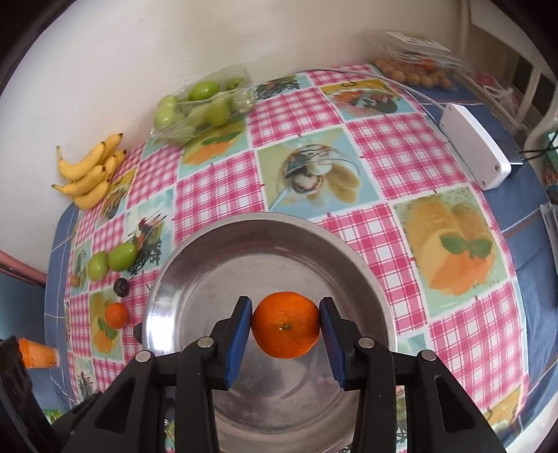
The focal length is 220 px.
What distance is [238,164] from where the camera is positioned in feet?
0.841

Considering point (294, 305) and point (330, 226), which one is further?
point (330, 226)

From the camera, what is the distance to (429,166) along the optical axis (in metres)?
0.193

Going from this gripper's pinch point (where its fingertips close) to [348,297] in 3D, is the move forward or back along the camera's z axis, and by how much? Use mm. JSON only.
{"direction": "forward", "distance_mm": 40}

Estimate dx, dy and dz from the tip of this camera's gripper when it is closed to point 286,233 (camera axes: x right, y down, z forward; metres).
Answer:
(0.002, -0.047, 0.056)

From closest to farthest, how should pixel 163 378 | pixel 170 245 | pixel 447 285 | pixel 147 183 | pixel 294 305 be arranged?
pixel 163 378, pixel 294 305, pixel 447 285, pixel 170 245, pixel 147 183

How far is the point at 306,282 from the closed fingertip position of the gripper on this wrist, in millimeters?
62

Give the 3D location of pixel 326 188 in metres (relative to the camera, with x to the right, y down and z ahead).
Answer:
(0.045, -0.060, 0.216)

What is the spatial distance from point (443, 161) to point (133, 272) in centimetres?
43.4

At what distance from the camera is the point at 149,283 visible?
235 mm

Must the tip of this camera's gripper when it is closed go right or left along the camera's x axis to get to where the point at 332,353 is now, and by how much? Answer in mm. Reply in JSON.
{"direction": "right", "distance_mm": 21}

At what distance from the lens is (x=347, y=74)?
0.928 feet

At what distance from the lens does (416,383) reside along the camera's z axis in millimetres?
57

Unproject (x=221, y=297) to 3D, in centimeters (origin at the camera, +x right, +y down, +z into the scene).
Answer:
(-6.1, 5.2, 20.4)

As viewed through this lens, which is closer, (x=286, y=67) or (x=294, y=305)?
(x=294, y=305)

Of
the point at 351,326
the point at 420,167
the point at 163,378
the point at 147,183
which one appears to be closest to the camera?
the point at 163,378

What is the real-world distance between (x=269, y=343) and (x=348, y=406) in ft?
0.354

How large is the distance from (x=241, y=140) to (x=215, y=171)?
0.190 feet

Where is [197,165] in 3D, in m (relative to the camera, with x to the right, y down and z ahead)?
(-0.123, -0.116, 0.276)

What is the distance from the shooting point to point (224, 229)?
195 mm

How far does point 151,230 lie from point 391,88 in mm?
437

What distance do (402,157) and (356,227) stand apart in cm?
11.0

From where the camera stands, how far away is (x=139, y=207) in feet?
0.940

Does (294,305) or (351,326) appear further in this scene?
(294,305)

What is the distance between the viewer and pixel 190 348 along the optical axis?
73 mm

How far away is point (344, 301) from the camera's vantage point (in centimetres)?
17.2

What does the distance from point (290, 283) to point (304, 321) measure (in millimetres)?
82
